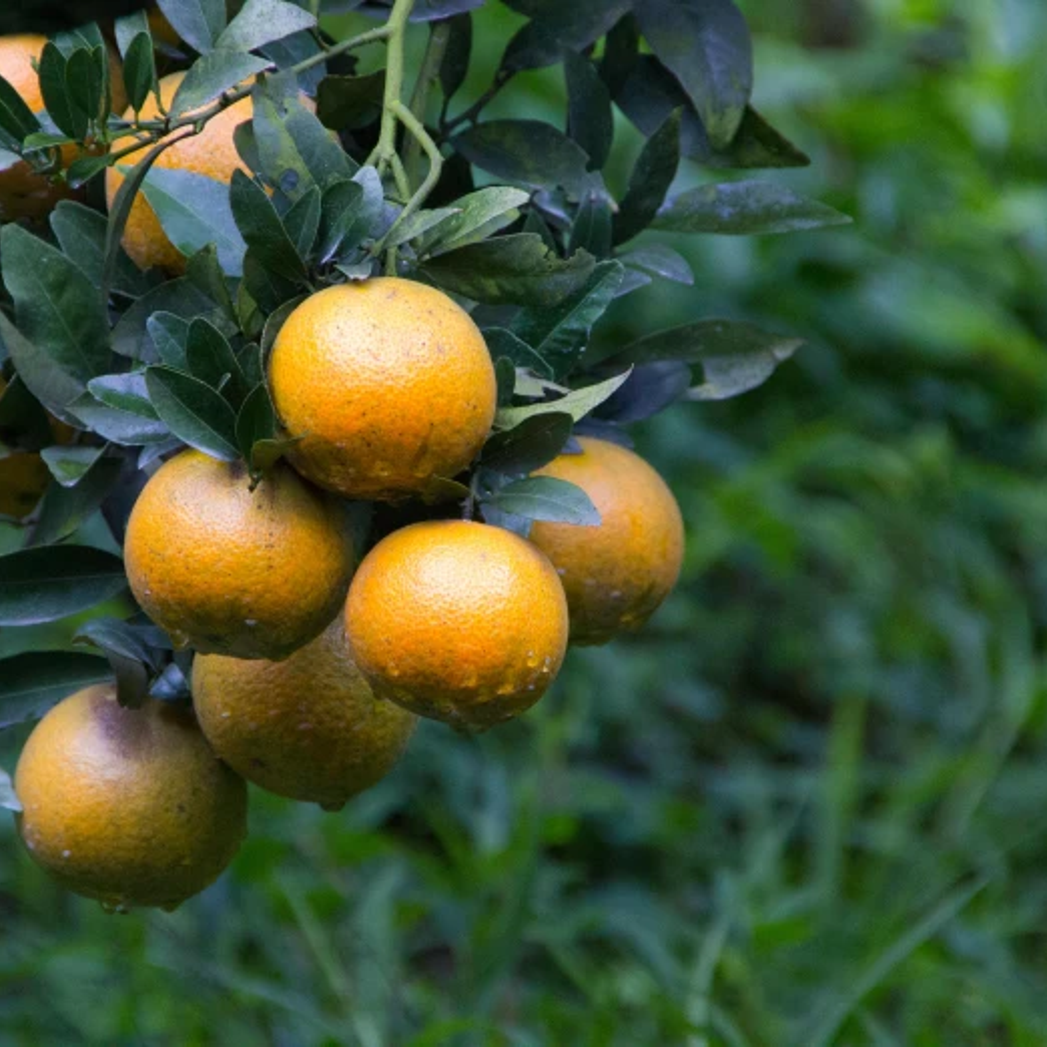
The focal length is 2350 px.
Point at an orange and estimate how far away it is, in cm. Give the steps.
Pixel: (237, 556)
Opposite edges: (129, 528), (345, 584)
Size in pixels = √((345 - 129)² + (584 - 528)²) = 223 px
Real size ≈ 6.3 cm
Distance from the camera = focal length · real size / size in pixels = 2350 · 6.3 / 223 = 66.4 cm
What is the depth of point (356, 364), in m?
0.638
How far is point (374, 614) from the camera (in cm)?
65.5
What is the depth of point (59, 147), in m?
0.709
